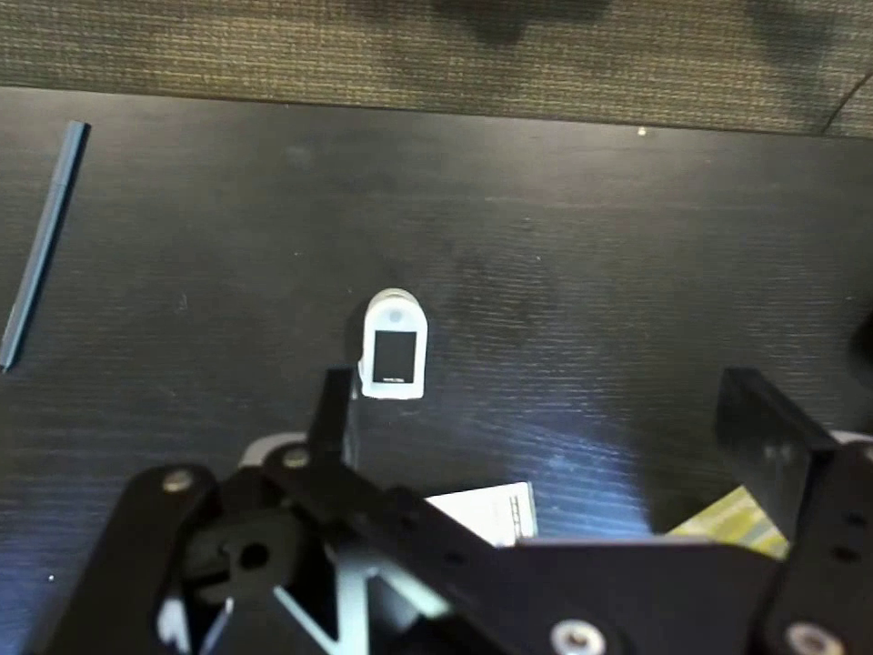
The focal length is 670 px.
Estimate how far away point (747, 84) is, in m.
1.11
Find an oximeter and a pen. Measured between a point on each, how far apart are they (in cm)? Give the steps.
Oximeter: pixel (394, 346), depth: about 37.4 cm
Pen: pixel (44, 246), depth: about 39.1 cm
Offset in the image plane: about 21.3 cm
Depth offset = 39.1 - 37.4 = 1.7 cm
Straight-line distance = sqrt(offset in the image plane^2 + depth offset^2) = sqrt(21.3^2 + 1.7^2) = 21.4 cm
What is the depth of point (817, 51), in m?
1.11
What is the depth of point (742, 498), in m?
0.45
